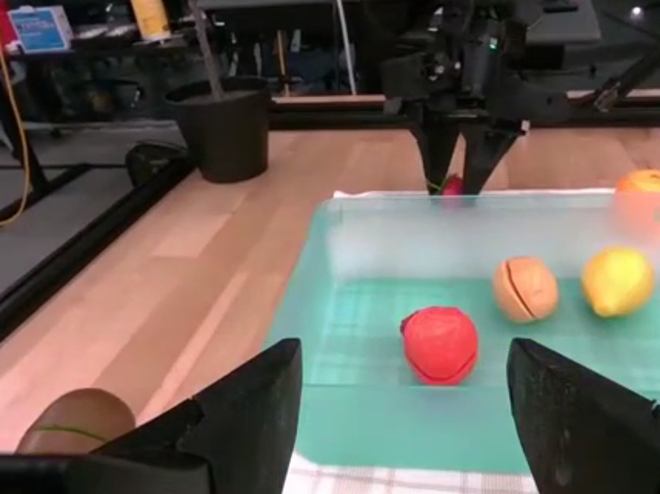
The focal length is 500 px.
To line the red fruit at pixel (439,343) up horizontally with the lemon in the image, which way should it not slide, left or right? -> Left
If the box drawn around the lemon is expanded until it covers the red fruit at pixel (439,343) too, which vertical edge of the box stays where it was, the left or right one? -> Right
